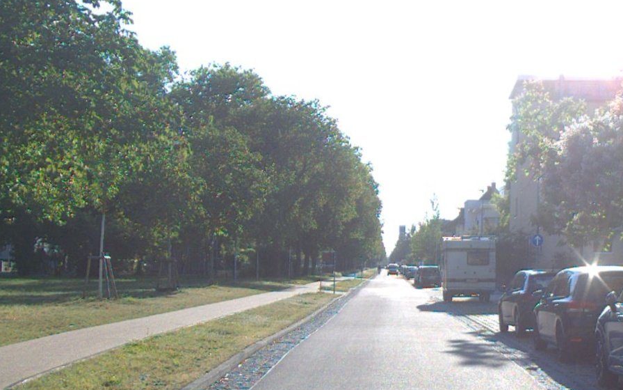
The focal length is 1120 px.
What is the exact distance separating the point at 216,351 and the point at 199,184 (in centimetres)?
2630

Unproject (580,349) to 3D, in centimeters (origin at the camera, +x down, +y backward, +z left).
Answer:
(237, -1764, -433)

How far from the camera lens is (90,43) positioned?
938 inches

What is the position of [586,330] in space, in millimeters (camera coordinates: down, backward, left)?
(2002, -17144, -4286)

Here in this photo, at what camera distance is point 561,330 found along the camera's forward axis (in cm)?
1807

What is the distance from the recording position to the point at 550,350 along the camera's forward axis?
778 inches

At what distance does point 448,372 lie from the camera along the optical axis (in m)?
15.7

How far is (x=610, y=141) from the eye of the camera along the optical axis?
3172 cm

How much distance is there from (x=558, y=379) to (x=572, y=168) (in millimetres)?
16476

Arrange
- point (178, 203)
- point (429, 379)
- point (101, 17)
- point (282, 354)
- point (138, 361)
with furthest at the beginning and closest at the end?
point (178, 203) → point (101, 17) → point (282, 354) → point (138, 361) → point (429, 379)

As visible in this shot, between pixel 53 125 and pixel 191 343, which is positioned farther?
pixel 53 125

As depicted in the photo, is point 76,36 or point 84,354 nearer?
point 84,354

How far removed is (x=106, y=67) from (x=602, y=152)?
13524mm

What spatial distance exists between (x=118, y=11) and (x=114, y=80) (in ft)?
4.46

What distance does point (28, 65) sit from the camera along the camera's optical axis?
22369 millimetres

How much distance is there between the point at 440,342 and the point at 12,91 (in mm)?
10147

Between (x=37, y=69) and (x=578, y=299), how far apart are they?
11.2m

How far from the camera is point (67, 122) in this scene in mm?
25516

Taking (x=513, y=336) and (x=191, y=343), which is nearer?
(x=191, y=343)

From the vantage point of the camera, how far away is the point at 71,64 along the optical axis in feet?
73.8

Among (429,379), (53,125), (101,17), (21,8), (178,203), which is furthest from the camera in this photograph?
(178,203)

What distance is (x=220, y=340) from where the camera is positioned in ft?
68.4

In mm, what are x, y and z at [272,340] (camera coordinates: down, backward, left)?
(2666, -21722, 737)
